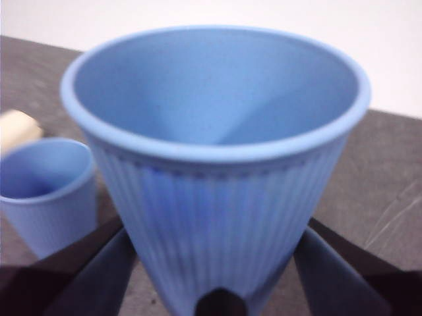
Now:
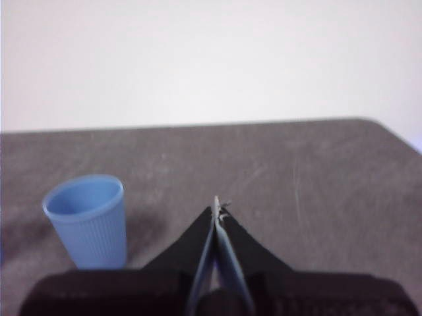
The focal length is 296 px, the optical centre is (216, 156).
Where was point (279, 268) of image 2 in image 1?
on the gripper
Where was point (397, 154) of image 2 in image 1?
out of view
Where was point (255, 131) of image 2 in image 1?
[405, 130]
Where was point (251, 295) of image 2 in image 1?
on the gripper
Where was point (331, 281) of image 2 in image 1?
on the gripper
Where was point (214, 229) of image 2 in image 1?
on the gripper
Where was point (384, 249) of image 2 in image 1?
out of view
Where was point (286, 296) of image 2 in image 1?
on the gripper
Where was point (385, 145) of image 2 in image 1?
out of view
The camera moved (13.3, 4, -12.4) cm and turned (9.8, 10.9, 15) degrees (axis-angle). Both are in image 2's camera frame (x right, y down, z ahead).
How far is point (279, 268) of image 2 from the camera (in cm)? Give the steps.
Match in image 1: it moves with the camera, so can't triangulate
Estimated depth: about 8.2 cm
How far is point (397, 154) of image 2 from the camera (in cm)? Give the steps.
Match in image 1: out of view, so can't triangulate
Estimated depth: about 61.4 cm
